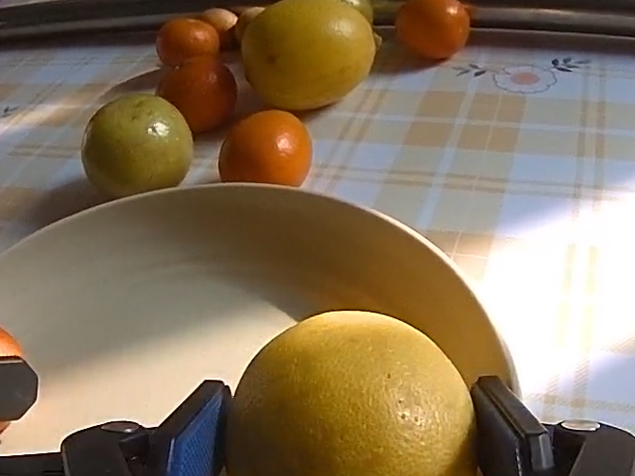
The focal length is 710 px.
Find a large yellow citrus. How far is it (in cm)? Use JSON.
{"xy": [351, 442], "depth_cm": 10.8}
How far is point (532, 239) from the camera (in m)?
0.247
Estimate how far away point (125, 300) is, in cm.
23.7
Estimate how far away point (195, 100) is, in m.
0.320
